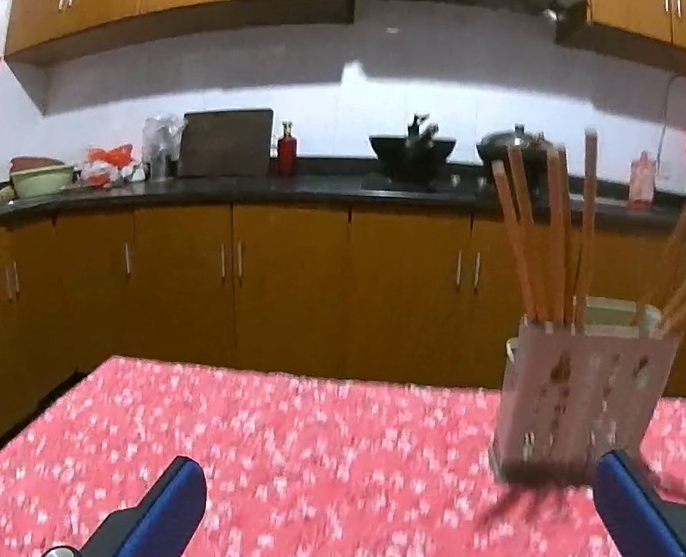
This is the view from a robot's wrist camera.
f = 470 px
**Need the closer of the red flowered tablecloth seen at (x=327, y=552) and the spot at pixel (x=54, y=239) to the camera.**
The red flowered tablecloth seen at (x=327, y=552).

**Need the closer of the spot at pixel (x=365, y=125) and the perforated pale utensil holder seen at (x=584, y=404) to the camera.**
The perforated pale utensil holder seen at (x=584, y=404).

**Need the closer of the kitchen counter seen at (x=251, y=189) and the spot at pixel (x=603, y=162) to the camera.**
The kitchen counter seen at (x=251, y=189).

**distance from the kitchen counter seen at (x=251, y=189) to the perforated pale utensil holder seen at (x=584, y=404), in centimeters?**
134.6 cm.

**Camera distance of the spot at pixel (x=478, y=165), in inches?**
73.8 in.

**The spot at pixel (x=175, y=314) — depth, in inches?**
61.9 in.

